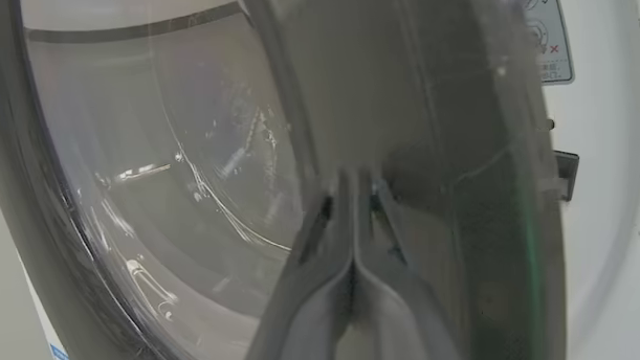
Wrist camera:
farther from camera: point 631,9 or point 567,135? point 567,135
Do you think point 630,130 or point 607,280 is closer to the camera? point 630,130
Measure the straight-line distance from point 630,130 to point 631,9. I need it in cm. ~4.3 centimeters
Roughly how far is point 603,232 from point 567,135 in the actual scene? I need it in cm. ~4.2 centimeters
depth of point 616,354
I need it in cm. ~21.5 centimeters
